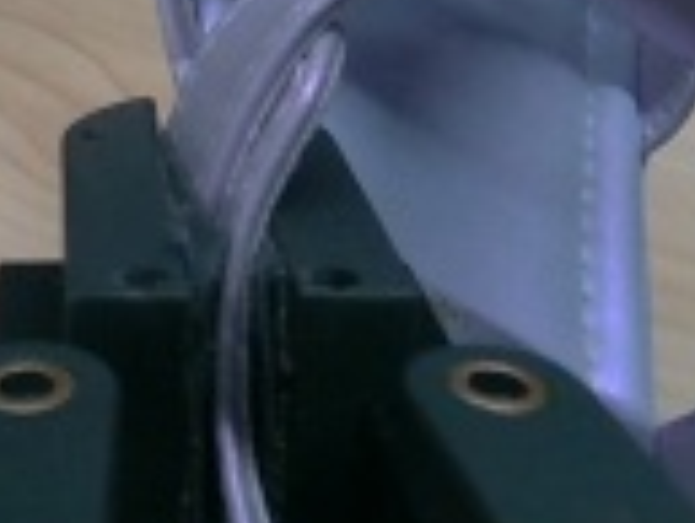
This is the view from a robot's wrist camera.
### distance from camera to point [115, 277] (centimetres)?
~7.8 cm

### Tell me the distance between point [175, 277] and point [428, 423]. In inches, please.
~0.8 in

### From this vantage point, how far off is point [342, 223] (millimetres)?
~89 mm

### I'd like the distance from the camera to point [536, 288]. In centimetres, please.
~12.3 cm

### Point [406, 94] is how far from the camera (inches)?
~5.0 in

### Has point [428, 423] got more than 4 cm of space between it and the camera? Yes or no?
yes

